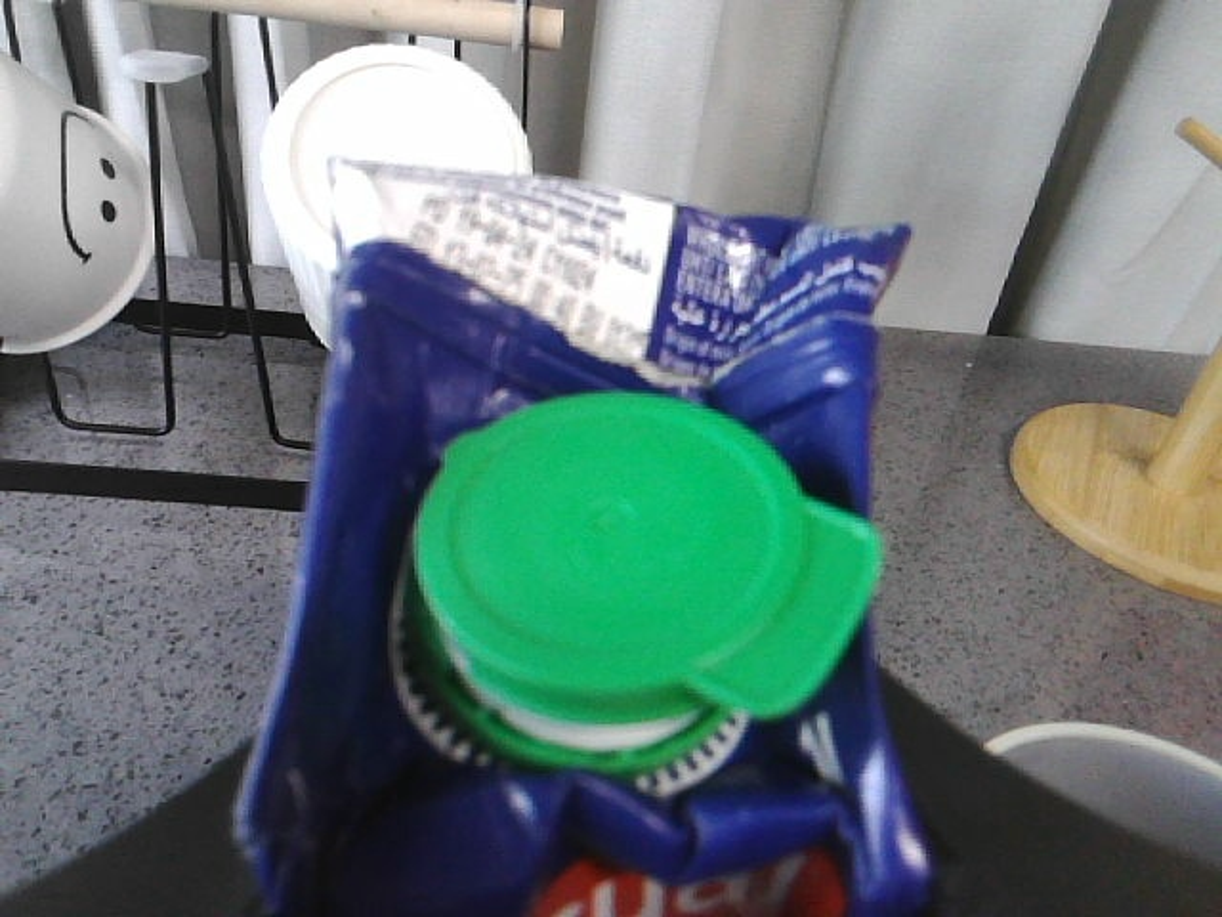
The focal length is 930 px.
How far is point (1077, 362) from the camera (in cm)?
51.6
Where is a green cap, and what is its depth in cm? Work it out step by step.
Pixel: (631, 564)
Edge pixels: (415, 559), (879, 559)
Apparent size = 879 − 415 = 464 px
Real size ≈ 3.5 cm
Depth = focal length × real size / apparent size = 930 × 3.5 / 464 = 7.0 cm
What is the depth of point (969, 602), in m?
0.35
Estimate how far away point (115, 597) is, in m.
0.32
